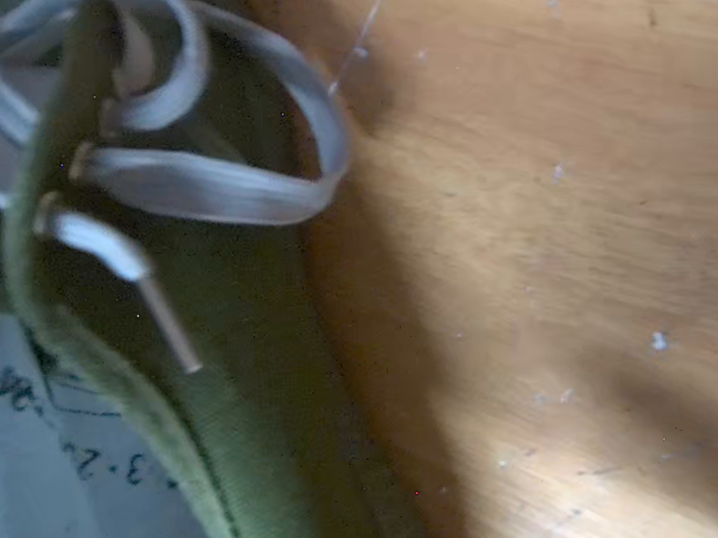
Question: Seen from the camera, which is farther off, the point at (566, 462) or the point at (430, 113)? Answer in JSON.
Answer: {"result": "point at (430, 113)"}

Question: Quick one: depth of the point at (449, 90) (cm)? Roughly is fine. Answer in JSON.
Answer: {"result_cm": 17}

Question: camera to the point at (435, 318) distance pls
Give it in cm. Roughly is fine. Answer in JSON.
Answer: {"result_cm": 16}

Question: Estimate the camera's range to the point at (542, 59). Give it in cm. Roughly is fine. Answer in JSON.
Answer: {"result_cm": 16}

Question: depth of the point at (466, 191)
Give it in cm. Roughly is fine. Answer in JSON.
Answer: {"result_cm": 16}

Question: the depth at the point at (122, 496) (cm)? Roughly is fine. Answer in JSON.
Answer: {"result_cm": 17}

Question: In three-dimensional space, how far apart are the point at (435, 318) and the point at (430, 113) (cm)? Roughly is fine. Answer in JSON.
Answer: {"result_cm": 5}

